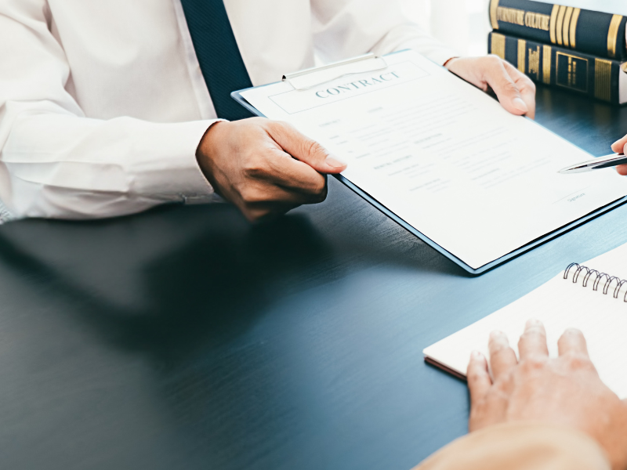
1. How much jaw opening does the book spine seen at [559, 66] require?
4.8cm, roughly.
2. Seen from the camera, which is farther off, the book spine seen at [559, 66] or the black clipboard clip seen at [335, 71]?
The more distant is the book spine.
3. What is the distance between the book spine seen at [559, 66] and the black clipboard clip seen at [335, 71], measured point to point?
Estimated: 34.5cm.
